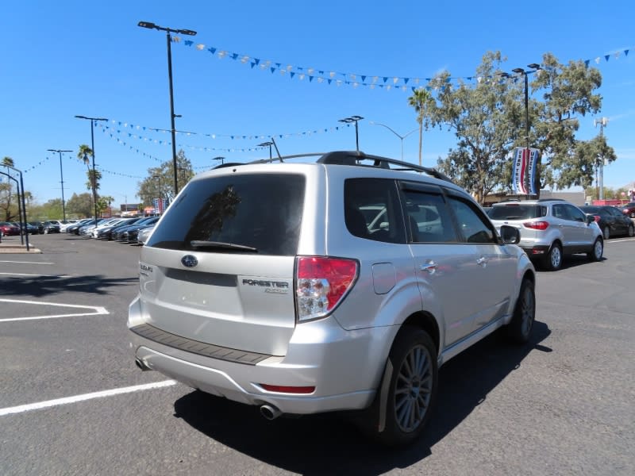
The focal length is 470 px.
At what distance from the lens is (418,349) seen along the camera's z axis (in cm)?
313

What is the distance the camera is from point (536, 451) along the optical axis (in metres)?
3.00

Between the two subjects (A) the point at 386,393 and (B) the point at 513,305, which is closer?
(A) the point at 386,393

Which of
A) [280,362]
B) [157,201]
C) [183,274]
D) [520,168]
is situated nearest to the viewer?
[280,362]

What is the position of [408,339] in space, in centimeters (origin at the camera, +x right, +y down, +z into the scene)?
(58, 65, 298)

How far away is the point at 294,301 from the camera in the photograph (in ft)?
8.36

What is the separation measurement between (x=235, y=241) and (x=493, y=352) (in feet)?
11.6

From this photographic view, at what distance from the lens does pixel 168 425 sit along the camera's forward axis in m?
3.36

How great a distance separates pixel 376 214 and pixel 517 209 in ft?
32.5

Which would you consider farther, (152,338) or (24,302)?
(24,302)

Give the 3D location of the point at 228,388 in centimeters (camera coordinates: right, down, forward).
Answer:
(-50, 84, 263)

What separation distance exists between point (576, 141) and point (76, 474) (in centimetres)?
4532

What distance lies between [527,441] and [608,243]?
20.1 m

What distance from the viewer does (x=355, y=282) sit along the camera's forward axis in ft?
8.64

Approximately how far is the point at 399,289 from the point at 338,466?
1.14 m

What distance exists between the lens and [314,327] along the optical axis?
8.25 ft

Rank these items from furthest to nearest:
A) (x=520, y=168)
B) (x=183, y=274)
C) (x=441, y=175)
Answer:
(x=520, y=168)
(x=441, y=175)
(x=183, y=274)

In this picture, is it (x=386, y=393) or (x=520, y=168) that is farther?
(x=520, y=168)

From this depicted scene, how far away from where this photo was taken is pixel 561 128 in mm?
39969

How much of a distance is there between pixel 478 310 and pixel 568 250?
9.56m

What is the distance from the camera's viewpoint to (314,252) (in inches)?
101

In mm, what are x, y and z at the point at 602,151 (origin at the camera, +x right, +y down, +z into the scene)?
(23663, -7227, 38969)

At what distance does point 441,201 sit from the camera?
157 inches
